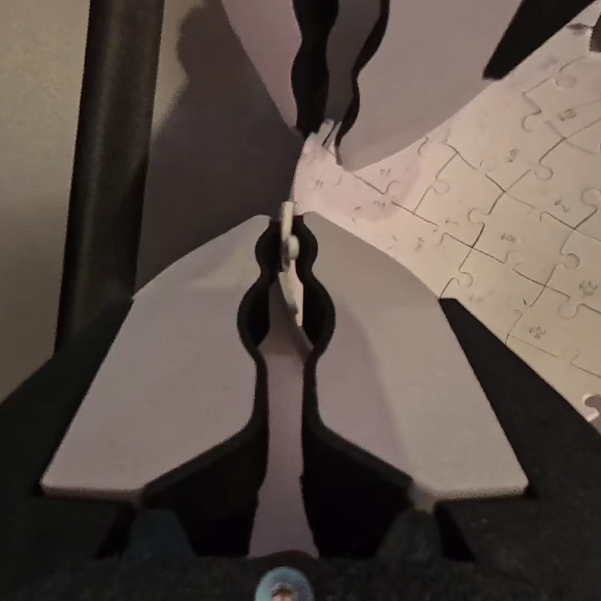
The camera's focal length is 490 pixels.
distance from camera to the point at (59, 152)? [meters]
Roughly 0.157 m

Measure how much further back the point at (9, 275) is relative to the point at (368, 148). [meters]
Roughly 0.035 m

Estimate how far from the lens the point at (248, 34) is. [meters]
Roughly 0.109 m

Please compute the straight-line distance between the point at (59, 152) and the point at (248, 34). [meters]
Roughly 0.084 m

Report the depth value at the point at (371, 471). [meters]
Roughly 0.068 m

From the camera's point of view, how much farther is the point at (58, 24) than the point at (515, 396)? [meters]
Roughly 0.074 m

